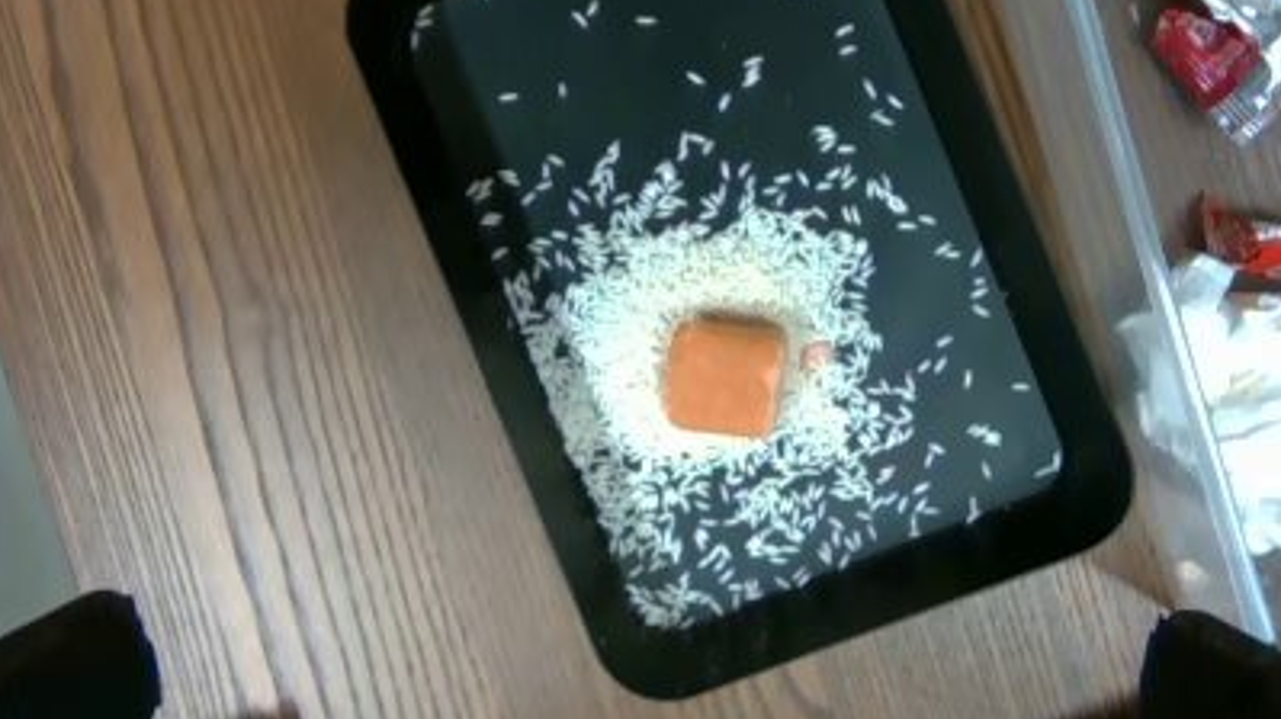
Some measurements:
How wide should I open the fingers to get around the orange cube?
Approx. 38 millimeters.

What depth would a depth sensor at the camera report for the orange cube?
Approx. 356 millimeters.

